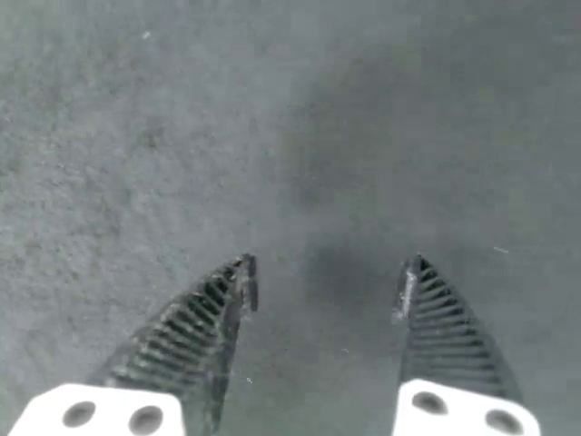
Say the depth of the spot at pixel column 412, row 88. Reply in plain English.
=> Close to 186 mm.
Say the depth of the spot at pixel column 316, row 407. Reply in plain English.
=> Close to 238 mm.
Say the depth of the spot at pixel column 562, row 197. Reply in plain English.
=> Close to 212 mm.
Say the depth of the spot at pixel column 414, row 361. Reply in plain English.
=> Close to 93 mm.
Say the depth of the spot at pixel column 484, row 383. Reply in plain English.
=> Close to 85 mm.
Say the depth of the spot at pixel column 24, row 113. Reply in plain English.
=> Close to 166 mm.
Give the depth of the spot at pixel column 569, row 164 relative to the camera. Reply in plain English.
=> Depth: 208 mm.
